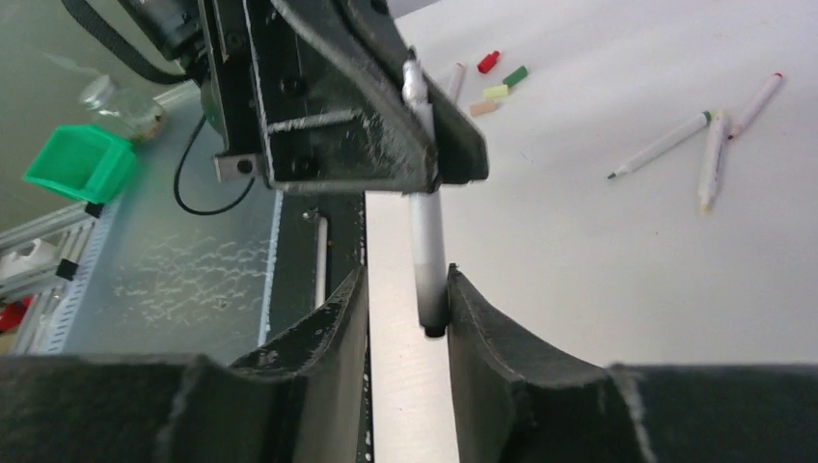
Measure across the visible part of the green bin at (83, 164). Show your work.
Actual size: about 13.2 cm
Opposite edges: (68, 197), (96, 127)
Apparent size = sqrt((96 - 68)^2 + (197 - 127)^2) = 75 px
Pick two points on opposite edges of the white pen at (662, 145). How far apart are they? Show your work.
Actual size: about 11.2 cm
Opposite edges: (610, 179), (710, 114)
Apparent size = sqrt((710 - 610)^2 + (179 - 114)^2) = 119 px
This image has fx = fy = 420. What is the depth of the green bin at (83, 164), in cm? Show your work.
Depth = focal length * actual size / apparent size = 420 * 13.2 / 75 = 73.9 cm
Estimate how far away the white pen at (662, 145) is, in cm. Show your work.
Depth = focal length * actual size / apparent size = 420 * 11.2 / 119 = 39.5 cm
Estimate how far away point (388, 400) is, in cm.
36.9
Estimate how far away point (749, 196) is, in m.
0.347
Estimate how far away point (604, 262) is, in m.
0.363
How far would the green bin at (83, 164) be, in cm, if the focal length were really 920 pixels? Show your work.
Depth = focal length * actual size / apparent size = 920 * 13.2 / 75 = 161.9 cm
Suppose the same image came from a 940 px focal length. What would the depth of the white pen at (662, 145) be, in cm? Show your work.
Depth = focal length * actual size / apparent size = 940 * 11.2 / 119 = 88.5 cm
